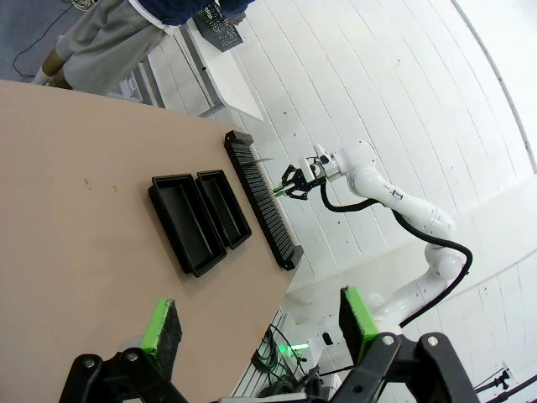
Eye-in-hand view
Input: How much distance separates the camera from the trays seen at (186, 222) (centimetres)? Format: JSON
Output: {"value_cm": 59}
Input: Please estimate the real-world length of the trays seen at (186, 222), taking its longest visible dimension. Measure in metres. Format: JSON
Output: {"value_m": 0.19}
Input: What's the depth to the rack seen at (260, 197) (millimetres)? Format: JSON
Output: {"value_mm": 989}
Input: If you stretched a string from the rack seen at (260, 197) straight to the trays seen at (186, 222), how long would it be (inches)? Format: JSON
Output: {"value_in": 17}
